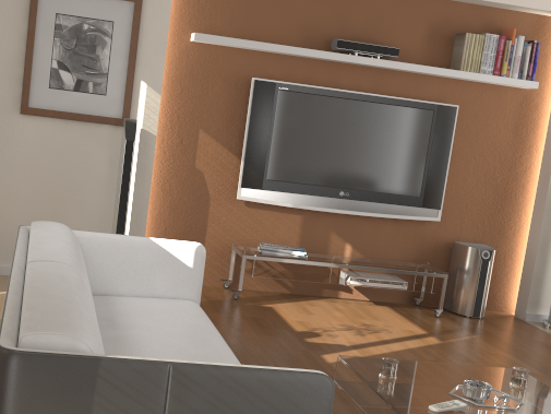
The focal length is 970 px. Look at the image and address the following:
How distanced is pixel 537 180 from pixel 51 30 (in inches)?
152

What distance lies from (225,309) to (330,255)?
1148 millimetres

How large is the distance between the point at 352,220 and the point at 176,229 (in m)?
1.35

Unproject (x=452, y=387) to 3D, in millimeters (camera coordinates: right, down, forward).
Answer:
(742, 757, 4063)

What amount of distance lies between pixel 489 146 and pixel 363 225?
1.15 m

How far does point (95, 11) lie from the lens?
21.4ft

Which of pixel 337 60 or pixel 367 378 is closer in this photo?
pixel 367 378

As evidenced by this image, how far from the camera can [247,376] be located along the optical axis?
257 cm

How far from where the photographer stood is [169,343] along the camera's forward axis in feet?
12.5

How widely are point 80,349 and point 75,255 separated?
4.38 feet

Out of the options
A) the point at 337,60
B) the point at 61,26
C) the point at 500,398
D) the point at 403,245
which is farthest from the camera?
the point at 403,245

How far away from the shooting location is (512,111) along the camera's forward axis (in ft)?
24.8

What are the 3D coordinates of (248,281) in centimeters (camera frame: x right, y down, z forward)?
(-21, 56, 726)

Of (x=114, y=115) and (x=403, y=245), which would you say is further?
(x=403, y=245)

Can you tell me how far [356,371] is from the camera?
4094 millimetres

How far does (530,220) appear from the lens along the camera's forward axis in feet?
25.3

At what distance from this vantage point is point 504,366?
589 centimetres

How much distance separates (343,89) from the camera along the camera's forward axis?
724 cm

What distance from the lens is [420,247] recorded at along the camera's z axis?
7540mm

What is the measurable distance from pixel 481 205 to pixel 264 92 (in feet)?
6.44

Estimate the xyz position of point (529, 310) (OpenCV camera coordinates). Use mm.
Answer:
(1965, 805, 7547)

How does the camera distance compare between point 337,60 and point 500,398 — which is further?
point 337,60

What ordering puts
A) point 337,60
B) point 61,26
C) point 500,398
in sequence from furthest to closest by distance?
point 337,60, point 61,26, point 500,398
